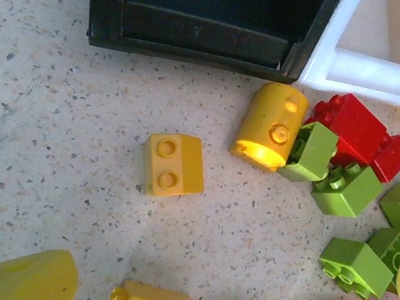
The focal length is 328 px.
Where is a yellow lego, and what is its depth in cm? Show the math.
Position in the image: (172, 164)
Endpoints: (172, 133), (174, 195)
Size in pixels = sqrt((174 - 172)^2 + (195 - 133)^2) = 62 px
True size: about 3.2 cm
Depth = focal length * true size / size in pixels = 328 * 3.2 / 62 = 16.9 cm
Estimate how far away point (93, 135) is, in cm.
18.1
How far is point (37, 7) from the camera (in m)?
0.179
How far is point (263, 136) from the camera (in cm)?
19.0
